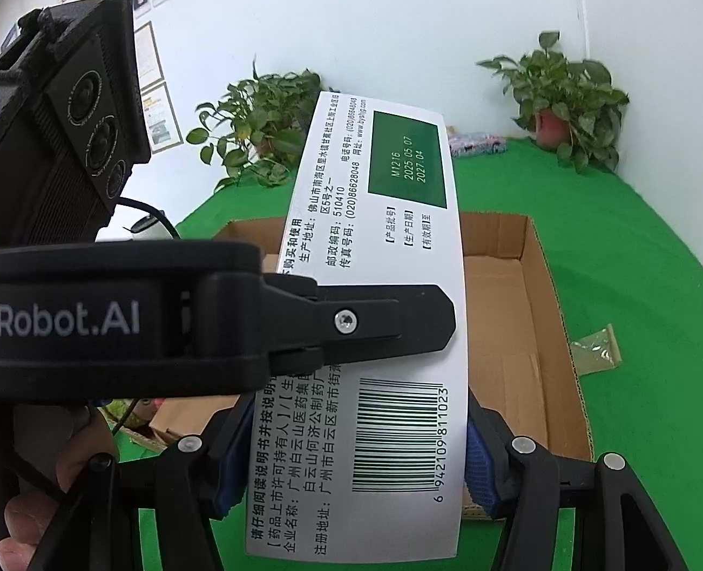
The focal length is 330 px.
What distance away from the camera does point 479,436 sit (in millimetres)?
83

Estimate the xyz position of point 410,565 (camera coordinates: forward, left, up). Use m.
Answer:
(0.194, -0.047, -0.226)

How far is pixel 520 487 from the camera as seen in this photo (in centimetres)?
6.1

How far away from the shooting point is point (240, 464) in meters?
0.079

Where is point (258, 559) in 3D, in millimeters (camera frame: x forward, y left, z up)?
(211, 84, -243)

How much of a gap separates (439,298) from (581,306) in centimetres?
40.8

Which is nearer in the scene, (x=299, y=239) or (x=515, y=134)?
(x=299, y=239)

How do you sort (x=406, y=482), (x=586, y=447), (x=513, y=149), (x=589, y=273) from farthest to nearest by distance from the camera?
(x=513, y=149), (x=589, y=273), (x=586, y=447), (x=406, y=482)

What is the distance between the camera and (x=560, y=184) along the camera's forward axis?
687mm

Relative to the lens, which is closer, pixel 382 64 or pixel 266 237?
pixel 266 237

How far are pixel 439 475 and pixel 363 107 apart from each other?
152 mm

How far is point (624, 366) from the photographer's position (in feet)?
0.955

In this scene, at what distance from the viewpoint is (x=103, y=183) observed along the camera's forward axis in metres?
0.094

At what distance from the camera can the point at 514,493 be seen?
6.2cm

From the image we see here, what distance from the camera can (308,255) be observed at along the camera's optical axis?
107mm

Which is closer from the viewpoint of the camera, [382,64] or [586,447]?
[586,447]

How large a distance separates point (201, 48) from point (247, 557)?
1675 mm

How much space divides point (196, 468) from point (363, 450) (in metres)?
0.047

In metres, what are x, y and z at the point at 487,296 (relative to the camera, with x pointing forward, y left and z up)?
(0.412, -0.180, -0.013)

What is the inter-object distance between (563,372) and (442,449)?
22.9cm

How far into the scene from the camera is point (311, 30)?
3.234ft

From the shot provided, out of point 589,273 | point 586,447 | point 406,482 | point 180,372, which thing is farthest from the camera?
point 589,273
